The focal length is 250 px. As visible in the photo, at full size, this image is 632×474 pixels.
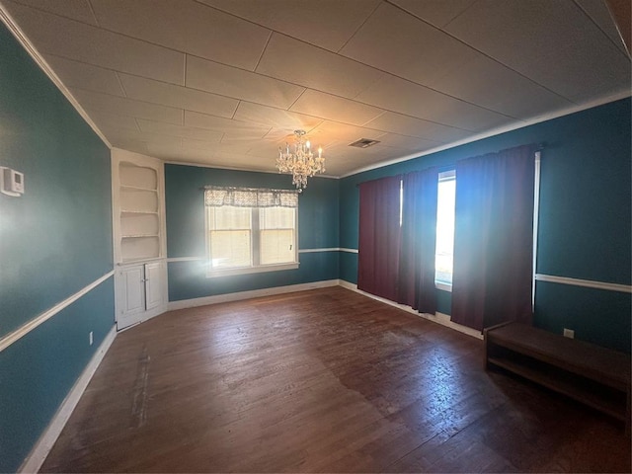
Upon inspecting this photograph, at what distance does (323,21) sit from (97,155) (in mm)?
2836

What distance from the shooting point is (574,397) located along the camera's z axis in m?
1.90

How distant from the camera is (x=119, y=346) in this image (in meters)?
2.96

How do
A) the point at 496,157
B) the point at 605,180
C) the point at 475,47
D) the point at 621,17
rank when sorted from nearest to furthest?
the point at 621,17
the point at 475,47
the point at 605,180
the point at 496,157

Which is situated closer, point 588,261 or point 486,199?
point 588,261

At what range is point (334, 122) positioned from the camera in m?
2.60

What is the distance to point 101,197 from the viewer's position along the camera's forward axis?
2.84 m

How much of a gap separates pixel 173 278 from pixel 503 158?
4.95 meters

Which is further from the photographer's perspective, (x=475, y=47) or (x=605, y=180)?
(x=605, y=180)

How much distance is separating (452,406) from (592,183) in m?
2.32

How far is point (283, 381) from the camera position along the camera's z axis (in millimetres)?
2275

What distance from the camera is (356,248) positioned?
529cm

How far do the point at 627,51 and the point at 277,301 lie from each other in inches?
184

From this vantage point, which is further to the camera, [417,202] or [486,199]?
[417,202]

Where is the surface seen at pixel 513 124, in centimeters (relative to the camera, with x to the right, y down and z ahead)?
(214, -122, 274)

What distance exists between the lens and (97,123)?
261cm

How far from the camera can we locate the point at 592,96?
212cm

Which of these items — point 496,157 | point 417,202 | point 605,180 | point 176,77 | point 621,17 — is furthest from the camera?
point 417,202

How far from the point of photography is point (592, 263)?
2287mm

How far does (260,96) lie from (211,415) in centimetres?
249

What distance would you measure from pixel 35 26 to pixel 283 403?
2.80m

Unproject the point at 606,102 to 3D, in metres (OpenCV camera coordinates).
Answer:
(2.50, -1.16, 2.17)

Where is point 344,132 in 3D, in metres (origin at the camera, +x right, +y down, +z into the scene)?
(0.32, -1.20, 2.90)
